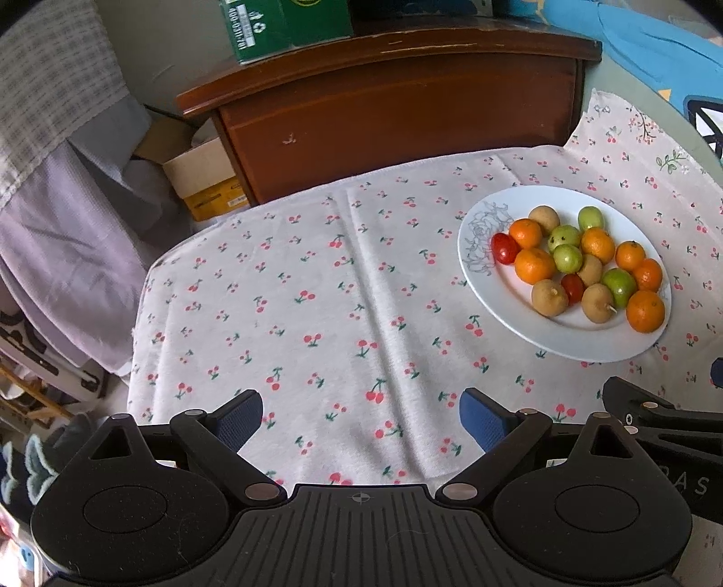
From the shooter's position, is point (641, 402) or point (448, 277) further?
point (448, 277)

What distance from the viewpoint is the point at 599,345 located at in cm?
19.7

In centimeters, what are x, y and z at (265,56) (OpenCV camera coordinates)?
(-9.3, -24.5, 24.4)

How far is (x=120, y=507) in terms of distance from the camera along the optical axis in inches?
1.77

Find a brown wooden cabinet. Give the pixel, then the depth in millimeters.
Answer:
(398, 104), 314 millimeters

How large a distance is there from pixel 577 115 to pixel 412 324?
1.270 ft

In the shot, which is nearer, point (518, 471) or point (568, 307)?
point (518, 471)

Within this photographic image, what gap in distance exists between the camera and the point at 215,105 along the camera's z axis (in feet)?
0.881

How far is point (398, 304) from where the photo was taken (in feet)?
0.862

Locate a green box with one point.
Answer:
[270, 27]

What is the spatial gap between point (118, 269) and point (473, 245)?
517 millimetres

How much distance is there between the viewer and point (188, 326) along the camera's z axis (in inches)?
11.35

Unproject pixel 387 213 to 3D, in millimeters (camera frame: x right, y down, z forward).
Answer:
(25, -99, 329)

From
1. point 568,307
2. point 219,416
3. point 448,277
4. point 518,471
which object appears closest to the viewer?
point 518,471

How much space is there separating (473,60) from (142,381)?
1.530 ft

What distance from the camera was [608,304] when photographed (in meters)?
0.198

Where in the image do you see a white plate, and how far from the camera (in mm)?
(583, 347), 198 mm

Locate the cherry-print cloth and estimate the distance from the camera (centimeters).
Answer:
(316, 294), 28.6 centimeters

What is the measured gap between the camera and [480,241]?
273 mm

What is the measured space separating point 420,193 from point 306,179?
135 mm

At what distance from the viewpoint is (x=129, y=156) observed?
388 millimetres
